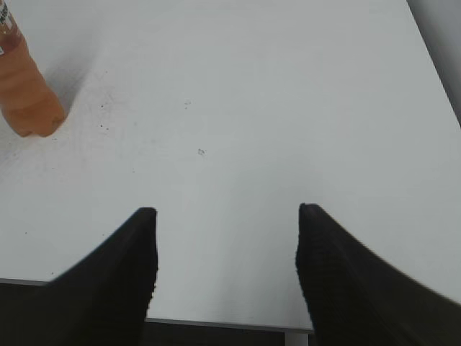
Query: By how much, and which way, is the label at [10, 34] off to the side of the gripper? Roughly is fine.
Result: Something like 203 millimeters to the left.
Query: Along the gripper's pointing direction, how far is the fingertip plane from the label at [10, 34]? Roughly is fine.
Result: 265 millimeters along the approach axis.
